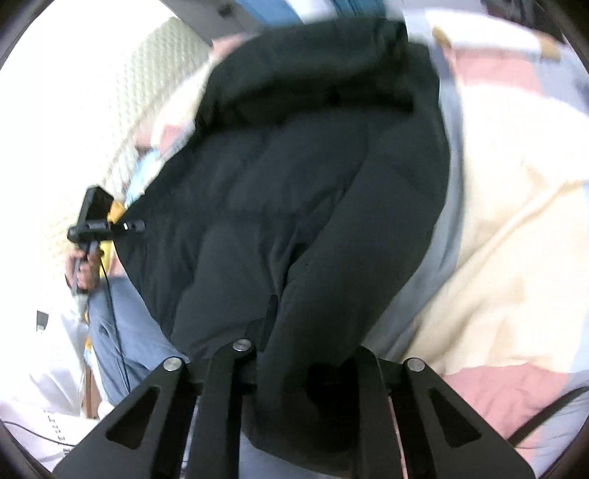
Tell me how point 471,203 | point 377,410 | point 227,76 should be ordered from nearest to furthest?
point 377,410
point 471,203
point 227,76

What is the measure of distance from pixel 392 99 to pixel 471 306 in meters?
0.24

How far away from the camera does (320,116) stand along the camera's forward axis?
0.28 meters

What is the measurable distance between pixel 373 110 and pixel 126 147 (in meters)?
1.13

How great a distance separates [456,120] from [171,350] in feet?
1.83

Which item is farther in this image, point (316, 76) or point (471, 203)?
point (316, 76)

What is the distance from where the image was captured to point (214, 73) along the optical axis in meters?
0.33

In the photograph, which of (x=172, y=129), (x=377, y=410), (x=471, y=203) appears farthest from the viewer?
(x=172, y=129)

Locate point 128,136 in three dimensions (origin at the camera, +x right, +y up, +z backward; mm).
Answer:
(-815, 515, -817)

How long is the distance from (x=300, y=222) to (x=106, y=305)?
429 millimetres

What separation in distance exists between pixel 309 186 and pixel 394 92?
0.16m

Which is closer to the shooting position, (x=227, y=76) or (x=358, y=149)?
(x=358, y=149)

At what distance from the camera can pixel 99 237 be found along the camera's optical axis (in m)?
0.31

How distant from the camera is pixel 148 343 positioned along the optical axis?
307 mm

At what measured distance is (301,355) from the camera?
0.270ft

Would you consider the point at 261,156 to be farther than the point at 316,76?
Yes

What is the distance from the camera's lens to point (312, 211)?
0.23 metres

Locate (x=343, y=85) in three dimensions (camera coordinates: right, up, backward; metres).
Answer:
(0.061, 0.191, -0.232)

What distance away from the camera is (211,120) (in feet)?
1.31

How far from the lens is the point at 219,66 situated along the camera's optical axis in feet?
1.04

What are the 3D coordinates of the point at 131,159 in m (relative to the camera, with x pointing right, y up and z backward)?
(-0.801, 0.402, -0.865)

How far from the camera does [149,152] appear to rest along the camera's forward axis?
2.886ft

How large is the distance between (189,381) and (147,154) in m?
1.16
